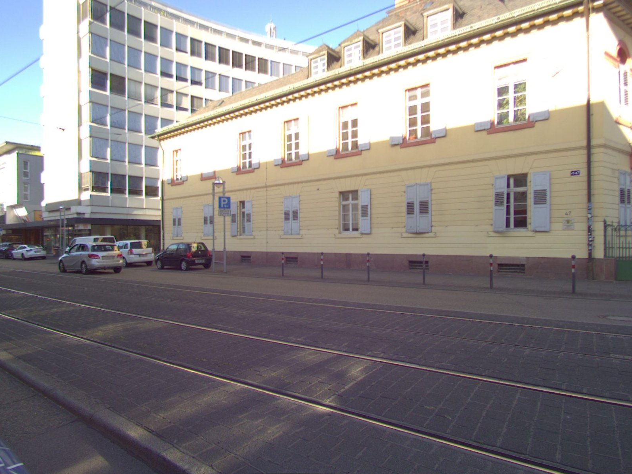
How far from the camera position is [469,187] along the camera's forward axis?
51.1 ft

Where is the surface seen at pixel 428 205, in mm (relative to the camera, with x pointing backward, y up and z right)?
(-16472, 1251, 4606)

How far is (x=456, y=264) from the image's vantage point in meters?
15.9

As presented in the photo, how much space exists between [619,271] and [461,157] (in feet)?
20.6

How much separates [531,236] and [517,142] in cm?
331

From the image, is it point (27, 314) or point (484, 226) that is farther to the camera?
point (484, 226)

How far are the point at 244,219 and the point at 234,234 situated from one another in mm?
1075

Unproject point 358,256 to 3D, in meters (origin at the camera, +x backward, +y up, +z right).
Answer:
(-18.53, -0.86, 1.96)

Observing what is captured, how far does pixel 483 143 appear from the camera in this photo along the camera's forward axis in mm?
15258

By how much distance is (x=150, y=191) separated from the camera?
45991mm

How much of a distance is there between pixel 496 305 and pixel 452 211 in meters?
7.69

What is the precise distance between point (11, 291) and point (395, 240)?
14026 millimetres

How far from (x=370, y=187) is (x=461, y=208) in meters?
4.12

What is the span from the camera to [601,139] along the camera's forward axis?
13.1 metres

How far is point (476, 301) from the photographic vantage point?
9.55m

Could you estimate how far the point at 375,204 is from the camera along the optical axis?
1798 cm

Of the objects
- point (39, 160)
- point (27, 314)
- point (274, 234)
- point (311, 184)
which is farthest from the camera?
point (39, 160)

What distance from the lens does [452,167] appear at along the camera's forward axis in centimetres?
1596

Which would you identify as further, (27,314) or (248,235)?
(248,235)

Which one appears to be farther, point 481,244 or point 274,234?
point 274,234

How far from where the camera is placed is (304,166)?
20.4 m

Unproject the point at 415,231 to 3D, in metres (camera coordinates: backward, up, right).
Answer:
(-16.78, 0.21, 4.16)

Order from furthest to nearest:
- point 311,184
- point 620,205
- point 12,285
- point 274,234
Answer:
point 274,234 → point 311,184 → point 620,205 → point 12,285
